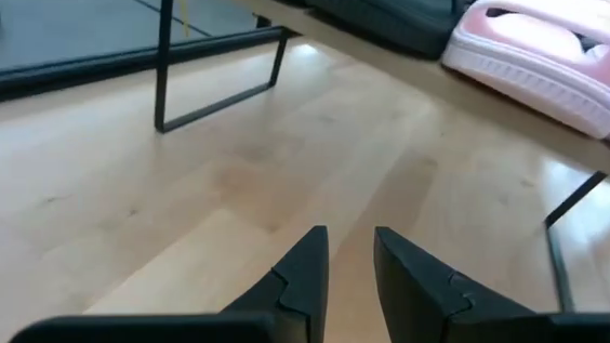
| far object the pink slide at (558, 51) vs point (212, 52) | Point (212, 52). |
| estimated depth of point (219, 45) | 54.9 centimeters. |
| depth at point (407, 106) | 55.8 centimeters. |
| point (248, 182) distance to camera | 31.4 centimeters. |
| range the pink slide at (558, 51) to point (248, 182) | 24.1 centimeters. |
